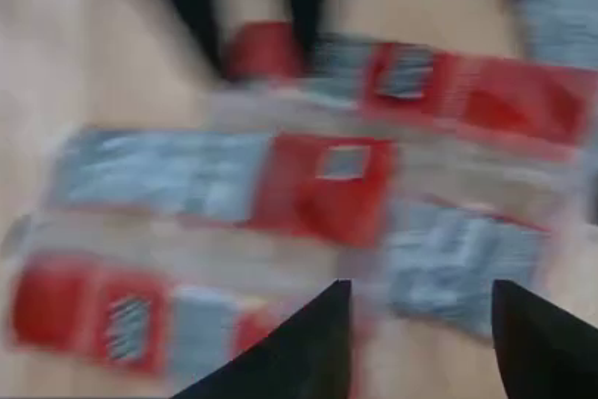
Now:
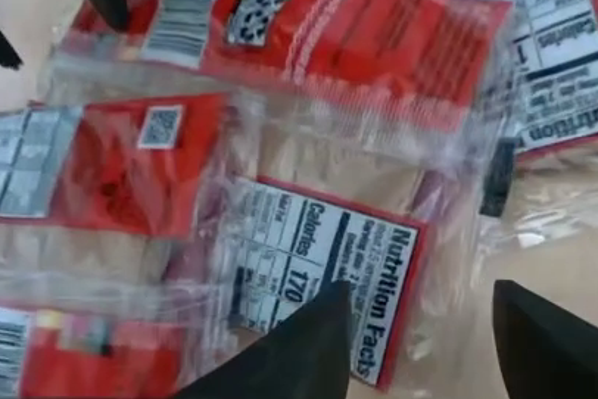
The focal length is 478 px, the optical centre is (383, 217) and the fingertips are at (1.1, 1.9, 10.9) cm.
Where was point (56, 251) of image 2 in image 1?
[259, 248]
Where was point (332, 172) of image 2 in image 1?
[477, 194]
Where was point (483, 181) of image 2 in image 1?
[588, 199]
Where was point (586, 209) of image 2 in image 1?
out of view
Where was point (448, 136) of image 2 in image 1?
[561, 168]
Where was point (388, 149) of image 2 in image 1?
[518, 176]
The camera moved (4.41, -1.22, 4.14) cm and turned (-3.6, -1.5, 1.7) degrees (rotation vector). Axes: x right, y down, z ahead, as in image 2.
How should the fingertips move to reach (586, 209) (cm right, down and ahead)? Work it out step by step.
Same point in image 1: out of view, so can't triangulate
Depth ≈ 11.7 cm
Right of the camera = (x − centre x) × depth / focal length = (586 − 383) × 11.7 / 478 = 5.0 cm
Down from the camera = (y − centre y) × depth / focal length = (209 − 217) × 11.7 / 478 = -0.2 cm
Offset = (right, down, depth) − fingertips = (5.0, -0.2, 11.7) − (1.1, 1.9, 10.9) = (3.9, -2.1, 0.8) cm
Between the fingers? maybe
